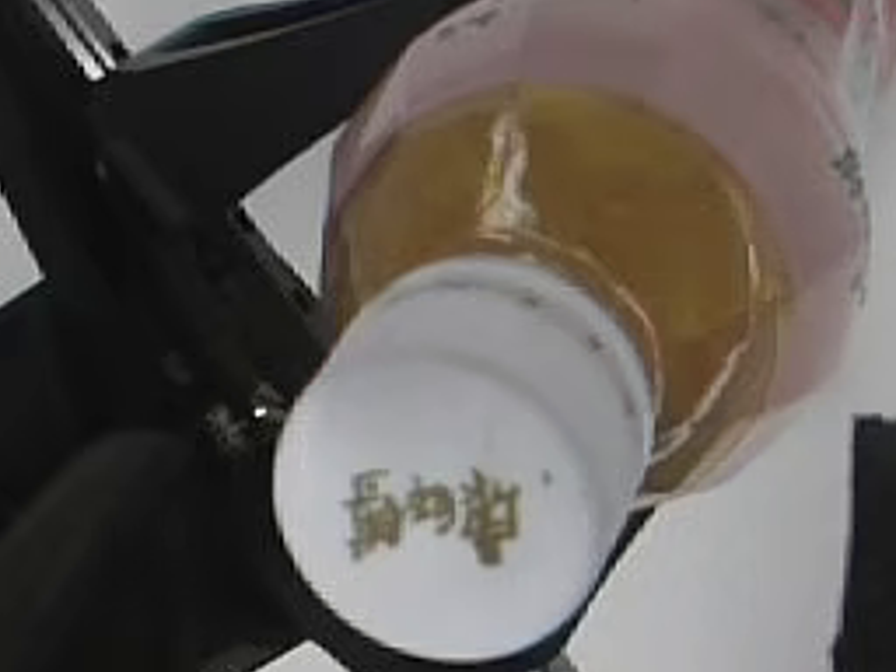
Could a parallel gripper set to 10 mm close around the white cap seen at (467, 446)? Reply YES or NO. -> NO
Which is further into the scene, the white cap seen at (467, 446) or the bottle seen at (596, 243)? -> In terms of distance to the camera, between the white cap seen at (467, 446) and the bottle seen at (596, 243) the larger belongs to the bottle.
